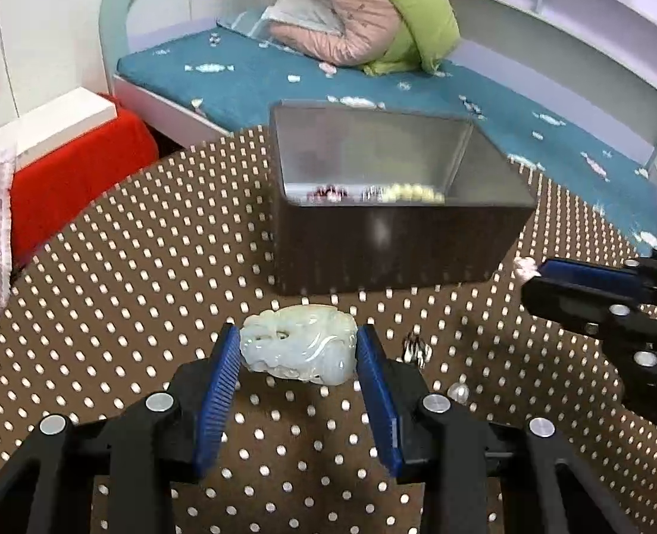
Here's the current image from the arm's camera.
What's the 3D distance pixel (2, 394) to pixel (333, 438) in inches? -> 6.8 in
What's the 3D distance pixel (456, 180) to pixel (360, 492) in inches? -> 8.7 in
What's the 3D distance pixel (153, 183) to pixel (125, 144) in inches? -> 37.4 in
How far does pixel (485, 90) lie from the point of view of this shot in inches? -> 50.0 in
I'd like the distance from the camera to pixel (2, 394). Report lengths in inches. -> 4.9 in
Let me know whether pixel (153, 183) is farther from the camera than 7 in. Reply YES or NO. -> YES
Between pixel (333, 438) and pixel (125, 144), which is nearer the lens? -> Pixel (333, 438)
